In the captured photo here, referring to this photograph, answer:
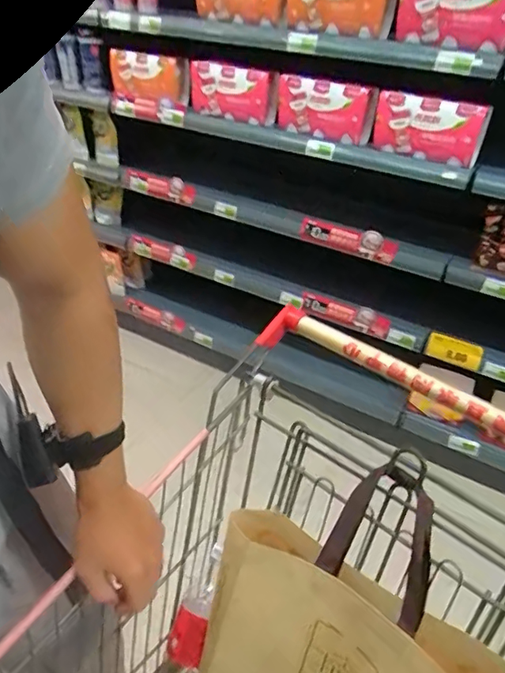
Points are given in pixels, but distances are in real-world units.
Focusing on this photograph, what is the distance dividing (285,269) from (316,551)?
115.7 cm

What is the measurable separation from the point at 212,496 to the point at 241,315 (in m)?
1.140

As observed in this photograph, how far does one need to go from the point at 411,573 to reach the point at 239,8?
1.393 metres

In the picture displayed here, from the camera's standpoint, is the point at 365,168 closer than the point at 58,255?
No

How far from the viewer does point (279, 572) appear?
0.591m

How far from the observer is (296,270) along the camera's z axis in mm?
1632

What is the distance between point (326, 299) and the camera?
1.563 meters

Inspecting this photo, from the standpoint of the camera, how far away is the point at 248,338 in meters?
1.806

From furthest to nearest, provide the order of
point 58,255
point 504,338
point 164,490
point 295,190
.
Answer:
point 295,190 > point 504,338 > point 164,490 > point 58,255

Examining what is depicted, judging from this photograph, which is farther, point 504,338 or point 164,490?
point 504,338

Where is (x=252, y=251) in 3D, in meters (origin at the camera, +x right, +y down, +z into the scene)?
(0.001, -0.284, 1.733)

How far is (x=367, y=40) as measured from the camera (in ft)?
3.968

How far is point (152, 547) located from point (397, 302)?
3.641 feet

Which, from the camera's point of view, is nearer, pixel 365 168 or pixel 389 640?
pixel 389 640

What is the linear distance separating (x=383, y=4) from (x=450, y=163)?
37.9 cm

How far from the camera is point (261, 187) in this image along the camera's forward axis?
1.639 meters

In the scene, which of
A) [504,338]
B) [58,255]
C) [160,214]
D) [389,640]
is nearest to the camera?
[58,255]

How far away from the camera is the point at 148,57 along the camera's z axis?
5.095 ft

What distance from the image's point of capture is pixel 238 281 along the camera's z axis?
5.751 feet

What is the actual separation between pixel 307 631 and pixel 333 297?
110.0cm

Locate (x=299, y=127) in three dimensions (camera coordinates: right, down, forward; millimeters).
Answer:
(131, -573, 1419)

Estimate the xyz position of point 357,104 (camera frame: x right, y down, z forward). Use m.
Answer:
(0.267, -0.587, 1.307)

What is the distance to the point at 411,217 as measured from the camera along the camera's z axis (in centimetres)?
136.6
